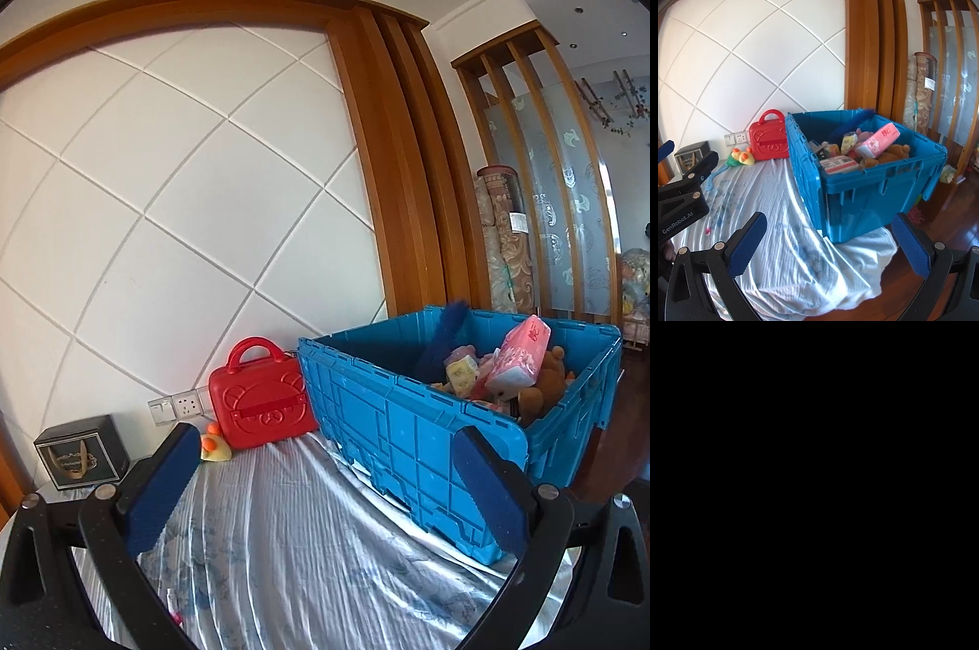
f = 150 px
The brown plush bear at (x=894, y=153) closer than 7 inches to the lens?
Answer: no
Ranking the pink tissue pack at (x=878, y=140) and the yellow-orange plush toy at (x=742, y=155) by distance from the camera, which comes out farther?
Answer: the yellow-orange plush toy
Tell me the distance from the camera to the red bear-face case at (x=769, y=140). I need it in inches.
Answer: 31.6 inches
Answer this for the image: the blue plastic crate at (x=857, y=195) closer to the camera than the spot at (x=873, y=105)?
Answer: yes
camera to the pale blue striped cloth at (x=773, y=222) distance pls
I need it in inches.
Answer: 20.0 inches
Determine whether the spot at (x=840, y=233) is positioned farther from the camera than the spot at (x=793, y=242).
Answer: no
need distance the pale blue striped cloth at (x=773, y=222) to the blue plastic crate at (x=857, y=195)
I need it in inches.
Answer: 14.3 inches
